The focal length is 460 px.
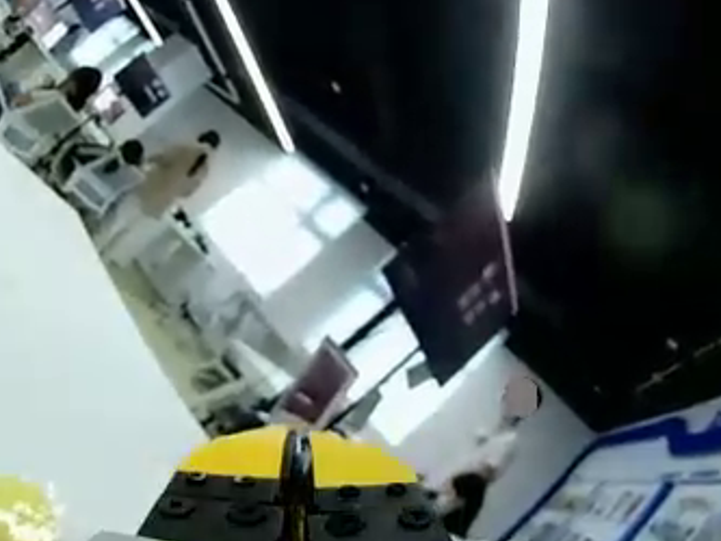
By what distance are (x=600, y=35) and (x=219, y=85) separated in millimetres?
5195

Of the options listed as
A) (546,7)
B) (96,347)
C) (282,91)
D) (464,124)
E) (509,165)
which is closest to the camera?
(96,347)

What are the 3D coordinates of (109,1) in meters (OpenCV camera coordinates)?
(-1.785, -1.936, 2.523)

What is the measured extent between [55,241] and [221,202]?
4.554m

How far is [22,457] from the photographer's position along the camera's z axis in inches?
13.47

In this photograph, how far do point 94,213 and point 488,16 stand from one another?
307.6cm

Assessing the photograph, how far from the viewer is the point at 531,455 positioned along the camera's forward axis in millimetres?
3994

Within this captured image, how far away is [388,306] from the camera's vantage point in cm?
118.1

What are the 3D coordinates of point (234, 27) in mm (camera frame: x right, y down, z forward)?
(-1176, -2351, 3863)

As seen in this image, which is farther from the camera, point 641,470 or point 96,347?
point 641,470

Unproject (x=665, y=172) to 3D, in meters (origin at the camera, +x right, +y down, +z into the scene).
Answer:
(1.693, -0.472, 2.061)

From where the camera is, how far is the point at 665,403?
2.883m

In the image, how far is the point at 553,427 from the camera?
13.486 ft

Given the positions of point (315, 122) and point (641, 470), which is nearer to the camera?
point (641, 470)

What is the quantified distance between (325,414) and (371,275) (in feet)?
12.676

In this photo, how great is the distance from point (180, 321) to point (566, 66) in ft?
13.516

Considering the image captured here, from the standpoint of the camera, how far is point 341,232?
5249 mm

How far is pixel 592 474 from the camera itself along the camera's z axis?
3.204 metres

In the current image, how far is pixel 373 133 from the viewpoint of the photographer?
405.3 centimetres

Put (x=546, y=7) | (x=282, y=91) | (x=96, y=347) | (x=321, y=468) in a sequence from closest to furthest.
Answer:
1. (x=321, y=468)
2. (x=96, y=347)
3. (x=546, y=7)
4. (x=282, y=91)

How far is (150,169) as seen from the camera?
3.373 m

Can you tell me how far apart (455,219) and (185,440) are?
71.1 cm

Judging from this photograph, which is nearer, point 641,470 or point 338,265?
point 641,470
